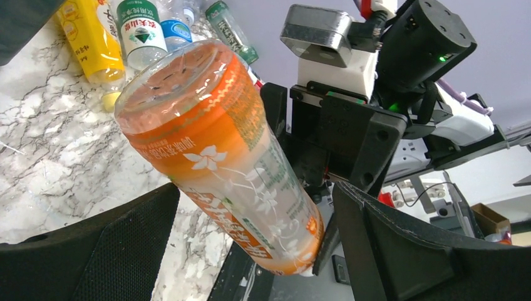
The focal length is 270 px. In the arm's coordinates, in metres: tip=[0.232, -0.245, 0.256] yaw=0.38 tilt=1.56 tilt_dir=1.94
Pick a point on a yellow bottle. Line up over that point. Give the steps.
Yellow bottle: pixel (83, 15)
Spot straight below the gripper: (254, 187)
Gap right in the picture ≈ -0.114 m
Gap up in the picture ≈ 0.270 m
Picture right, in the arm's axes = (cos(yaw), sin(yaw)) = (cos(0.38), sin(0.38)) = (0.929, 0.371)
Picture up, in the arm's axes = (-sin(yaw), cos(yaw)) = (-0.371, 0.929)
Move = gap right × picture right + gap up × picture up = -0.114 × (0.929, 0.371) + 0.270 × (-0.371, 0.929) = (-0.206, 0.209) m
Target = tip + move = (0.232, -0.245) + (-0.206, 0.209) = (0.026, -0.036) m
Distance to move = √((-0.206)² + 0.209²) = 0.293 m
Lined up to begin with (within 0.02 m)? 0.293 ≥ 0.02, so no
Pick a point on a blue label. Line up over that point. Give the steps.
Blue label: pixel (176, 28)
Spot straight below the gripper: (254, 187)
Gap right in the picture ≈ -0.008 m
Gap up in the picture ≈ 0.401 m
Picture right, in the arm's axes = (cos(yaw), sin(yaw)) = (cos(0.38), sin(0.38)) = (0.929, 0.371)
Picture up, in the arm's axes = (-sin(yaw), cos(yaw)) = (-0.371, 0.929)
Move = gap right × picture right + gap up × picture up = -0.008 × (0.929, 0.371) + 0.401 × (-0.371, 0.929) = (-0.156, 0.370) m
Target = tip + move = (0.232, -0.245) + (-0.156, 0.370) = (0.076, 0.125) m
Distance to move = √((-0.156)² + 0.370²) = 0.402 m
Lined up to begin with (within 0.02 m)? 0.402 ≥ 0.02, so no
